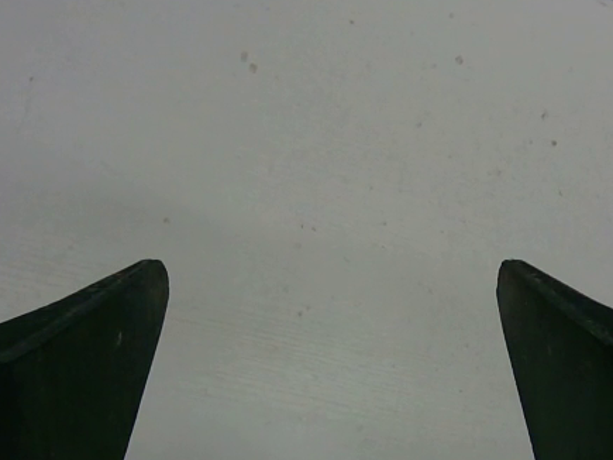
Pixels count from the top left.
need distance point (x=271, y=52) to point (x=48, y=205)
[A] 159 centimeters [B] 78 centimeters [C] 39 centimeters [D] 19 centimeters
D
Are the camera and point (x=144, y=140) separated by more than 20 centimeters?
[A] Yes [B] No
A
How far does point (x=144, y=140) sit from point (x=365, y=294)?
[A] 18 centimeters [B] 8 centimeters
A
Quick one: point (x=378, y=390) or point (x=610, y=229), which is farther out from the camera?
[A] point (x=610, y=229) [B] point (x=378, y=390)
A
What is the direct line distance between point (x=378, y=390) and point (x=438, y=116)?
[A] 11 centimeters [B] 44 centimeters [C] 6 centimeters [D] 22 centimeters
D
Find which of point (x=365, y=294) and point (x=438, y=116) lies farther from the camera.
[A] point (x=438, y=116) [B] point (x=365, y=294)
A
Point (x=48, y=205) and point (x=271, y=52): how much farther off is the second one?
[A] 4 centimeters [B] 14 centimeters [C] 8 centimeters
C
